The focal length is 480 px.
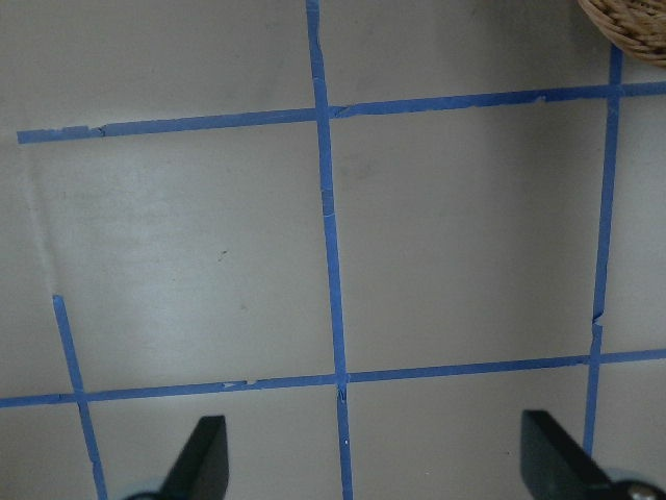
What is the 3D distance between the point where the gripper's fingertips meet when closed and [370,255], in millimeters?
266

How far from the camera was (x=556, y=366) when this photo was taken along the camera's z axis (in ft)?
1.478

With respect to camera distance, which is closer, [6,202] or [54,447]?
[6,202]

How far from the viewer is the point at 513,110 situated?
15.36 inches

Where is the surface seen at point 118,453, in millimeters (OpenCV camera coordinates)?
(-211, 198, 470)

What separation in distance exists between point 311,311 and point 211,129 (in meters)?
0.177

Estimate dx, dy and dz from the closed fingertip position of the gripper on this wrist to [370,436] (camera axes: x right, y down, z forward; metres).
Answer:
(0.023, 0.123, 0.308)

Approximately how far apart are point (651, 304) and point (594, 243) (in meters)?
0.083

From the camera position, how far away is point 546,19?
14.67 inches

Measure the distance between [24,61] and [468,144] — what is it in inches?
14.12

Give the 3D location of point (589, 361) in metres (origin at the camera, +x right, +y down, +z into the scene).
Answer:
(0.237, 0.104, 0.450)

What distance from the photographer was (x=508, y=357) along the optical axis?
1.470ft

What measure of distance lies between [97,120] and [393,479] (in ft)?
1.397

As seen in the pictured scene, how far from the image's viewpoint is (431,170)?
0.402m

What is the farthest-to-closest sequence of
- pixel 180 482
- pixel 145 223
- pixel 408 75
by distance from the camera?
pixel 145 223, pixel 408 75, pixel 180 482

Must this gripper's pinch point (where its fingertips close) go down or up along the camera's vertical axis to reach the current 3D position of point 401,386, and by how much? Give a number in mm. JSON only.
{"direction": "down", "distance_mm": 71}

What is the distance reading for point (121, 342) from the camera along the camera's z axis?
1.441ft

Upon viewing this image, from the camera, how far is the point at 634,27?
0.310 metres

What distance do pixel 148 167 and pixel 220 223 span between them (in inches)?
2.89

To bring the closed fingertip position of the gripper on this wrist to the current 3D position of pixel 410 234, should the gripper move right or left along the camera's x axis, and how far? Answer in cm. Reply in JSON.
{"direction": "right", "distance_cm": 5.3}

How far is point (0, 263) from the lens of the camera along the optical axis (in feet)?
1.374

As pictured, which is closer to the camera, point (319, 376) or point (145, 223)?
point (145, 223)

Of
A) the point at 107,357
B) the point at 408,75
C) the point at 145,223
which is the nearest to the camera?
the point at 408,75

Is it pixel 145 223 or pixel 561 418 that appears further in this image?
pixel 561 418

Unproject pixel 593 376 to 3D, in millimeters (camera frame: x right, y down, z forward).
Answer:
(243, 119, 454)

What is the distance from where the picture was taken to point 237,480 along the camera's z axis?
1.572 feet

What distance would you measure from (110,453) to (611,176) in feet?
1.717
